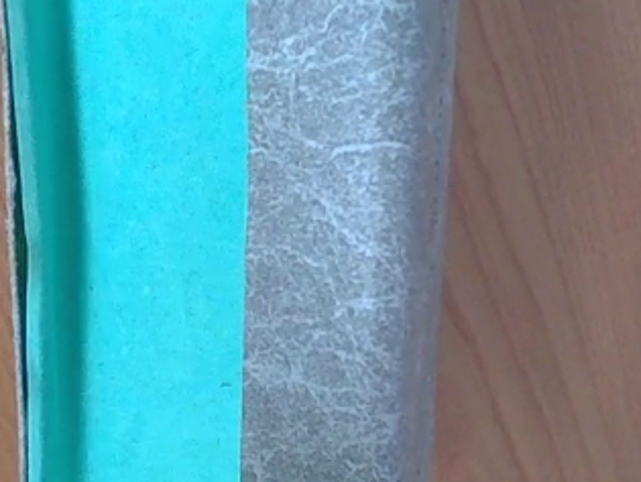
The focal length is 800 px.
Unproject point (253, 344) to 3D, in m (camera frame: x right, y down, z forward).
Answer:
(-0.007, 0.011, 0.080)

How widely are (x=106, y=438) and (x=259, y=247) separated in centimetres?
10.1

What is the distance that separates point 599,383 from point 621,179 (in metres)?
0.06

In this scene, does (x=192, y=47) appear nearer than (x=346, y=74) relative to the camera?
No

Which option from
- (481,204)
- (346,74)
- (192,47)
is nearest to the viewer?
(346,74)

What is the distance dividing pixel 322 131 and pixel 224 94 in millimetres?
83

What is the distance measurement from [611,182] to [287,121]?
17.6cm

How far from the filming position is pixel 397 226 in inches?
3.00

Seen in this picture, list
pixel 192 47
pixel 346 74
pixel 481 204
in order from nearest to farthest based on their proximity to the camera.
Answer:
pixel 346 74, pixel 192 47, pixel 481 204

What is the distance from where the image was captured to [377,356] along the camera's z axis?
78mm

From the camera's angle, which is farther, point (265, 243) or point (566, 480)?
point (566, 480)

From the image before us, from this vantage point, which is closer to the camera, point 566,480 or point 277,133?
point 277,133

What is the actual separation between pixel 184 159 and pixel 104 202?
0.02 metres

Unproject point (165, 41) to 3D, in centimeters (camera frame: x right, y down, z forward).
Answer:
(-3.0, -3.8, 15.5)

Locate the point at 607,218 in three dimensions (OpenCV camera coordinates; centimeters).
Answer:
(8.2, -0.6, 23.0)

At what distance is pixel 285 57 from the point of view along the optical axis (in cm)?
7.6

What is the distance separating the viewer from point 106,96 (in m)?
0.16

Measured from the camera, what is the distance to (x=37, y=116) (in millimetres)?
154

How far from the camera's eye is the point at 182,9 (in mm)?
154

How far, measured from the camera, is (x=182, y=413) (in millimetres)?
162

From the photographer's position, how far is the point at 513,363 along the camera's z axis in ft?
0.73

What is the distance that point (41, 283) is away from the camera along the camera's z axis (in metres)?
0.16

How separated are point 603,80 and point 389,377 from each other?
17.5 cm
